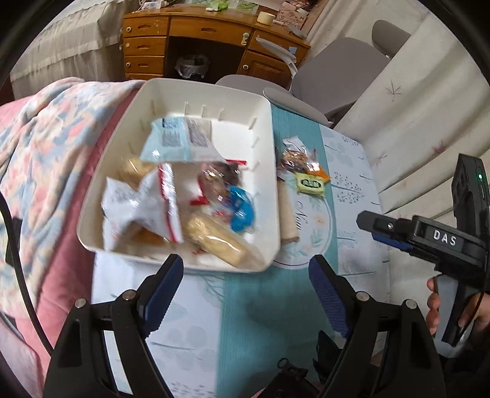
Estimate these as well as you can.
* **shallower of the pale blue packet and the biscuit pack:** the biscuit pack
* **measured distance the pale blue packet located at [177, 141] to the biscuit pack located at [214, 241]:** 16.5 cm
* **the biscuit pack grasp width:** 3.7 cm
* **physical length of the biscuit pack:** 8.8 cm
